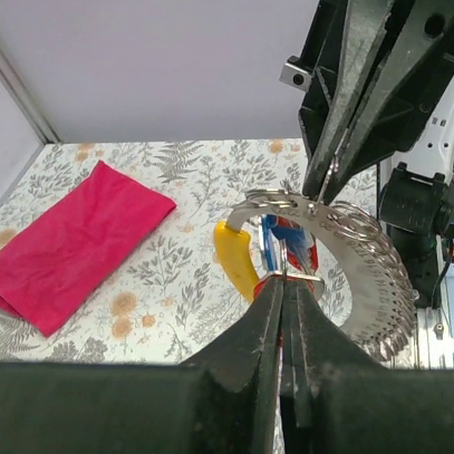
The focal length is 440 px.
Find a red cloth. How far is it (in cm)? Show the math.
Pixel: (71, 244)
Edge pixels: (8, 311), (135, 180)
Apparent span = sqrt((135 - 8)**2 + (311 - 180)**2) = 182 px
Actual span ~ 29.9 cm
Depth = focal length * actual span / apparent span = 440 * 29.9 / 182 = 72.3 cm
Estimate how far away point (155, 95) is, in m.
0.863
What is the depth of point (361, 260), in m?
0.172
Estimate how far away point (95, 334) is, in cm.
61.3
